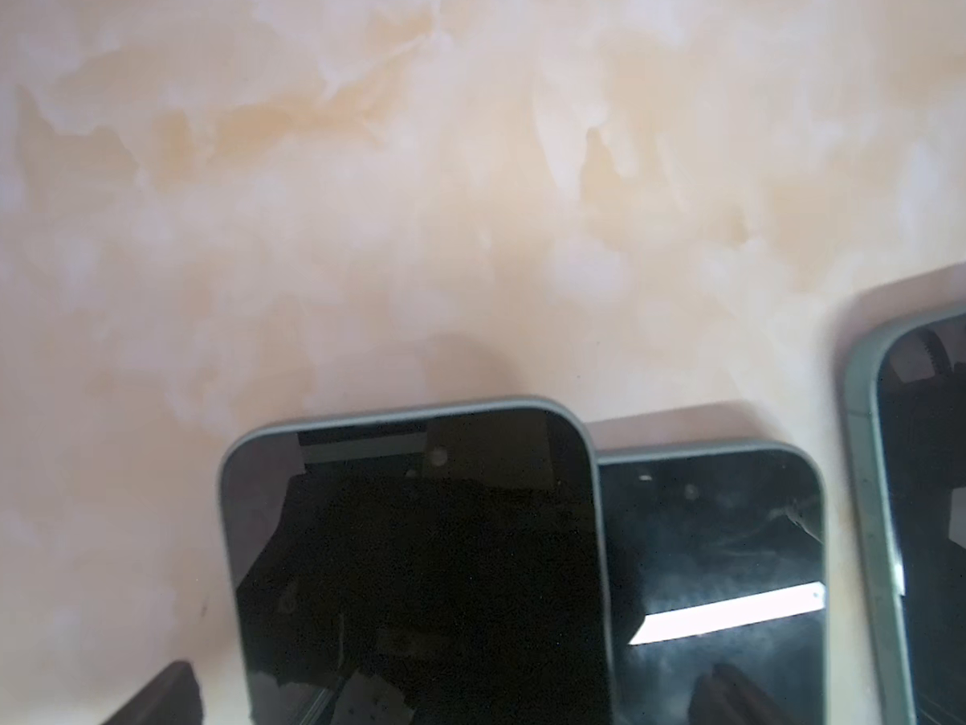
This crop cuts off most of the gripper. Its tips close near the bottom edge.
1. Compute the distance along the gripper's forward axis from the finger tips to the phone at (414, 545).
Around 0.8 in to go.
